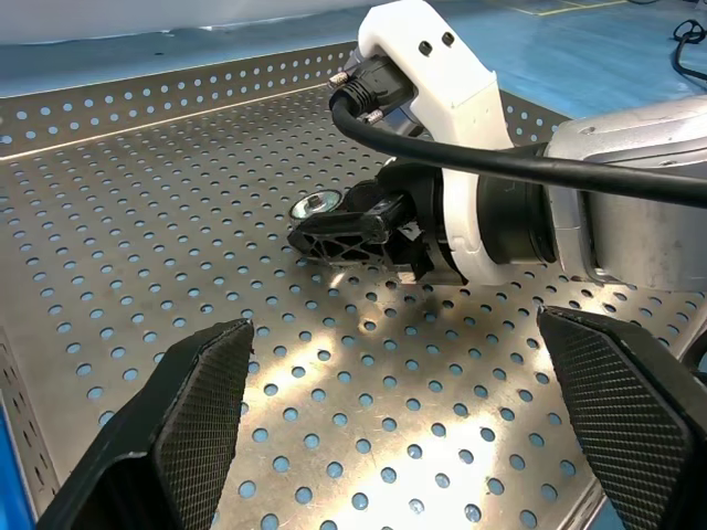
Input: Are the camera and pixel 303,146 separated by more than 7.3 inches?
Output: Yes.
Input: What depth would a depth sensor at the camera report for pixel 169,177?
Output: Roughly 11.3 inches.
Input: Compute the depth of pixel 594,205 in camera coordinates.
Output: Roughly 5.1 inches.
Input: how much farther is pixel 563,231 compared to pixel 178,460
Output: Roughly 2.9 inches.
Input: What depth does the camera see pixel 641,277 at?
Output: Roughly 5.1 inches.
Input: Looking at this photo, what's the depth of pixel 536,445?
Output: Roughly 7.1 inches.
